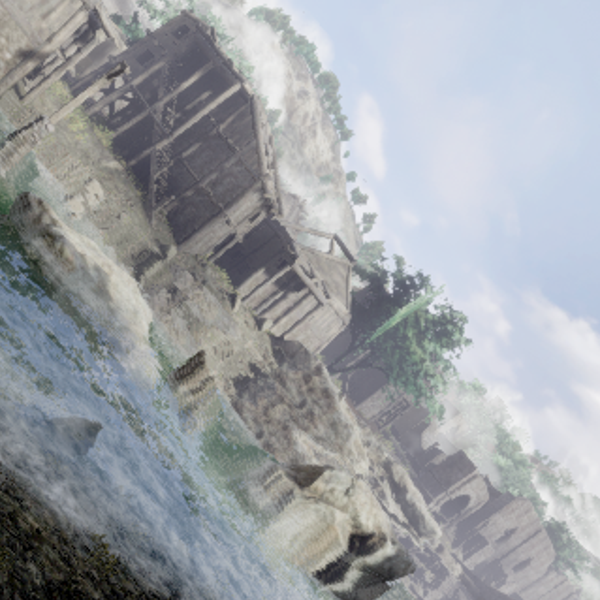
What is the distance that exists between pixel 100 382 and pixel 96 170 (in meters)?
19.3

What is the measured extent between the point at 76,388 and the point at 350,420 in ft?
107

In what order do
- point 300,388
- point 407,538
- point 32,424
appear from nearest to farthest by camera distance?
point 32,424 < point 300,388 < point 407,538

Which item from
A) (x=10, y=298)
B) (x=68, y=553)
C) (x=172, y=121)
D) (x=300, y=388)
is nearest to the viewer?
(x=68, y=553)

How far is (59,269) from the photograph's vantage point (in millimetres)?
15259

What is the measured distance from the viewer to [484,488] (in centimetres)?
6566

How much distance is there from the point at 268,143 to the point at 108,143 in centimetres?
1082

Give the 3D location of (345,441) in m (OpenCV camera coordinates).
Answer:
(2.87, 9.74, 42.50)

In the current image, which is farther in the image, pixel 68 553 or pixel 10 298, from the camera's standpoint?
pixel 10 298

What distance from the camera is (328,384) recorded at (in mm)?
40780

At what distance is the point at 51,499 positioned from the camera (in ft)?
25.0

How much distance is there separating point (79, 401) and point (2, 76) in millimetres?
15139

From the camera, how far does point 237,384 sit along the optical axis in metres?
32.4

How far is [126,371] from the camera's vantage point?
16573 mm

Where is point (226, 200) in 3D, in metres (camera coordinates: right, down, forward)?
(-4.56, -6.02, 35.95)

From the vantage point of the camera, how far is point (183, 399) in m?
20.6

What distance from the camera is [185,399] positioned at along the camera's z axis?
67.8 ft

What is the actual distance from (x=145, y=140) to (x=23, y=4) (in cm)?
1665

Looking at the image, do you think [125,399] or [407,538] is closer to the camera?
[125,399]

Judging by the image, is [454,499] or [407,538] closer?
[407,538]

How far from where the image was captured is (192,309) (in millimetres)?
32214

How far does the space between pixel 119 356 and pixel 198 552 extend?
635 cm

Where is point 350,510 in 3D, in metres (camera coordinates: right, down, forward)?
(1.60, 7.17, 20.97)
